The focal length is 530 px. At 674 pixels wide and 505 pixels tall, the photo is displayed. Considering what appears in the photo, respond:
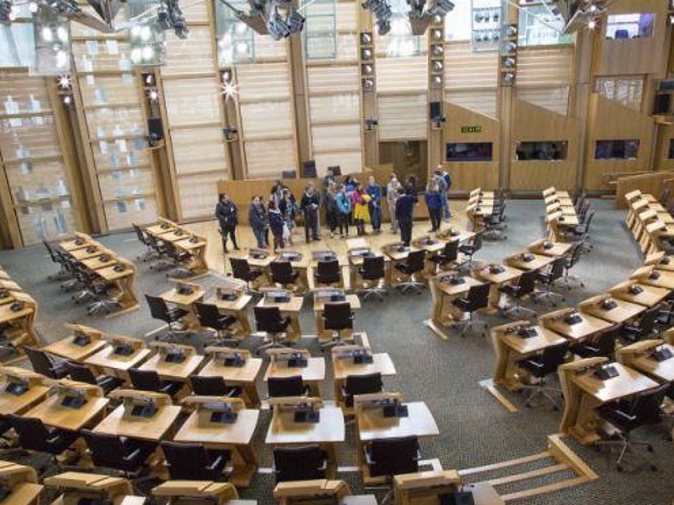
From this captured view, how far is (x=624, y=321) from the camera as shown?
7.64 m

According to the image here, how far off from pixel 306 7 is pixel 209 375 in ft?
40.5

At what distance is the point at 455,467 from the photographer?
6128 mm

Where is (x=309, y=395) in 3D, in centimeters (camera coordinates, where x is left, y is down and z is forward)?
(37, 192, 711)

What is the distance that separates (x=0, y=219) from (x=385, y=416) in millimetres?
15491

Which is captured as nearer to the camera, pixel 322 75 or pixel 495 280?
pixel 495 280

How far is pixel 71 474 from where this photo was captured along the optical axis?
496 cm

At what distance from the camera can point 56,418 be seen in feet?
20.6

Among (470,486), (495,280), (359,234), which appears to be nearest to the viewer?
(470,486)

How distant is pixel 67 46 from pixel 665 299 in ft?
49.8

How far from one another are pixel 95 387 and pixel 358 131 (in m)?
14.1

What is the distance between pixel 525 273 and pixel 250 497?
608 centimetres

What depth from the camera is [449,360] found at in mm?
8629

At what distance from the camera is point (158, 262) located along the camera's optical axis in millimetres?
14466

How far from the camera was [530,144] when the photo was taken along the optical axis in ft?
63.7

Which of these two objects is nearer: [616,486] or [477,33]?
[616,486]

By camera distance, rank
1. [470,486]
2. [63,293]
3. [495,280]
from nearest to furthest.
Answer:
[470,486], [495,280], [63,293]

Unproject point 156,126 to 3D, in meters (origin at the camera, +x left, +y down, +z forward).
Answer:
(5.86, -4.11, 17.49)

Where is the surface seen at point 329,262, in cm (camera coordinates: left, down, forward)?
(15, 21, 1080)

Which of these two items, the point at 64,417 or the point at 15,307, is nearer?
the point at 64,417

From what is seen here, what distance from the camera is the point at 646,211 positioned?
1352cm

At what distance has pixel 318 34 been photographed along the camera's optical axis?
1577 cm

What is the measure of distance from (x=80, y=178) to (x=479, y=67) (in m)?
14.2
